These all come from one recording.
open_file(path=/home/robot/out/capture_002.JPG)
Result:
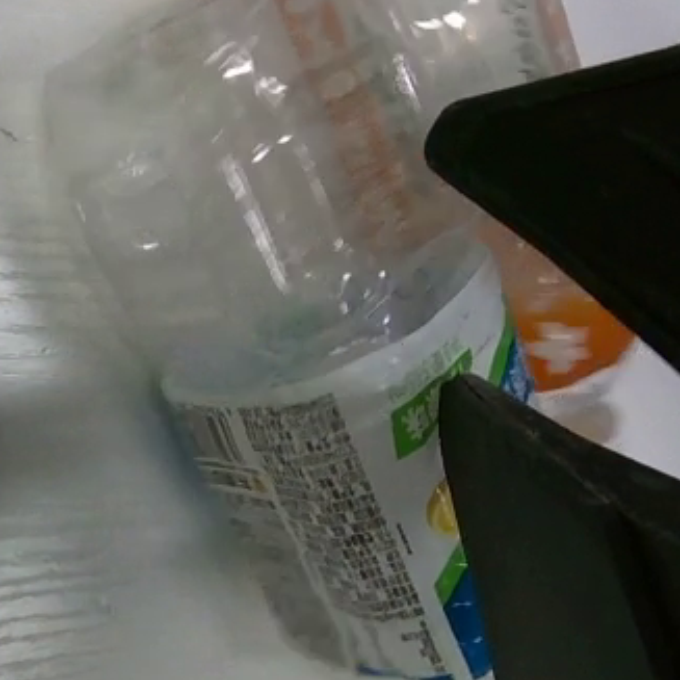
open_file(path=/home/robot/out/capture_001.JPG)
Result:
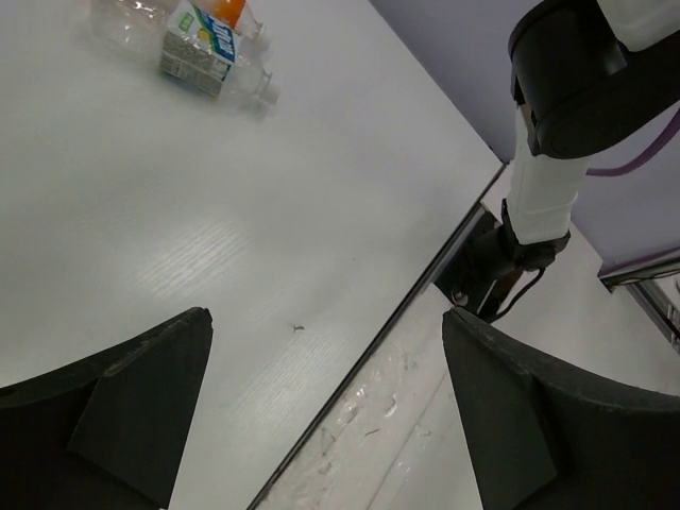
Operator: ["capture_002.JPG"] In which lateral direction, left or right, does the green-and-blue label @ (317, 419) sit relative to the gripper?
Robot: right
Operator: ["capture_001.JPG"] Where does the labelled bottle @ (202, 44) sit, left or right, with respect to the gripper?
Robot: left
